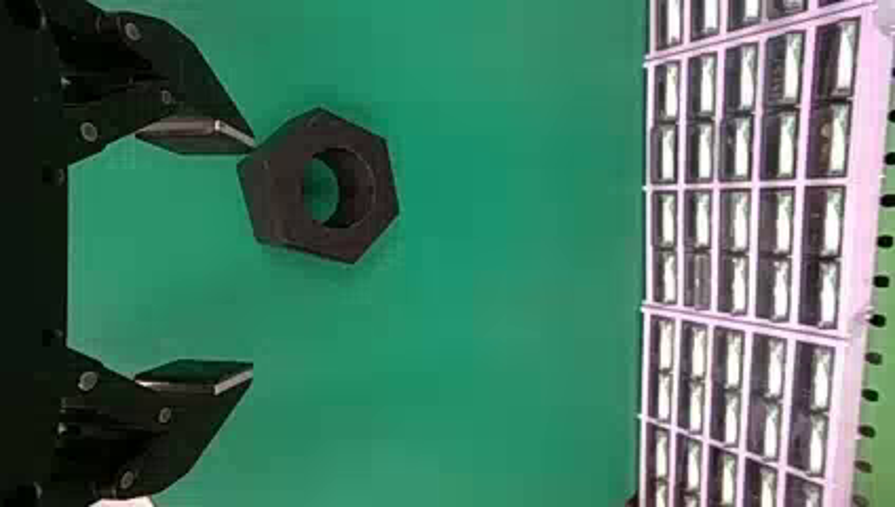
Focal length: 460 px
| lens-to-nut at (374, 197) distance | 29.7 cm. |
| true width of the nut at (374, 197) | 9.2 cm. |
